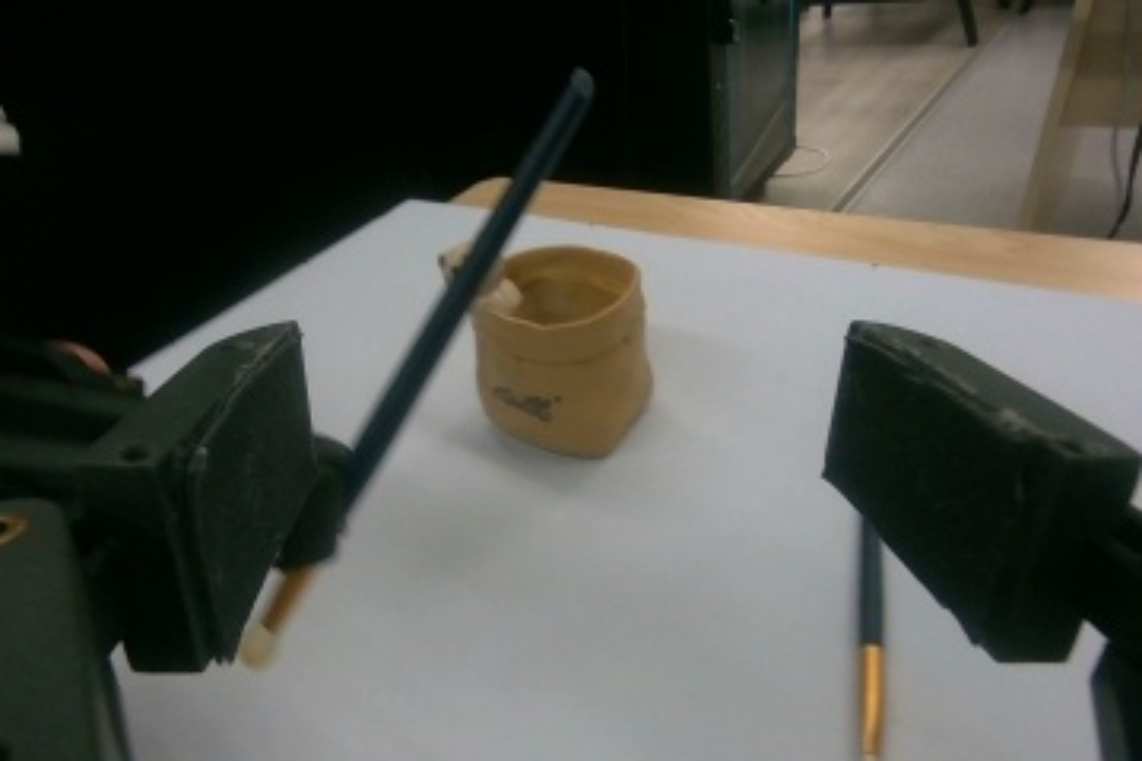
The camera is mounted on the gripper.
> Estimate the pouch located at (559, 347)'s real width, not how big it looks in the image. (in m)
The pouch located at (559, 347): about 0.076 m.
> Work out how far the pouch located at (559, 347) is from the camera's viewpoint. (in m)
Maybe 0.285 m.
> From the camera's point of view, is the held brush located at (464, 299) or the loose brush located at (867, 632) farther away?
The loose brush.
